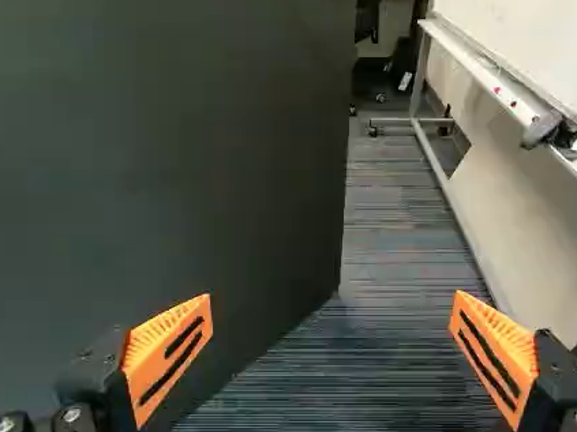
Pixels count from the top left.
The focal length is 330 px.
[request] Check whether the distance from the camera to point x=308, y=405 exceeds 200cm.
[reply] no
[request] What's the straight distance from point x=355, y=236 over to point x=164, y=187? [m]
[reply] ~0.985m
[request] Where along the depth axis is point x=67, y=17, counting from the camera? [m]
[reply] ~0.385m
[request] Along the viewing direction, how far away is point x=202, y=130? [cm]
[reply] ~55.1cm
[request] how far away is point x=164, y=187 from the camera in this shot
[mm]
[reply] ~554mm
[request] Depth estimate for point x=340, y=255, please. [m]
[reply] ~1.059m
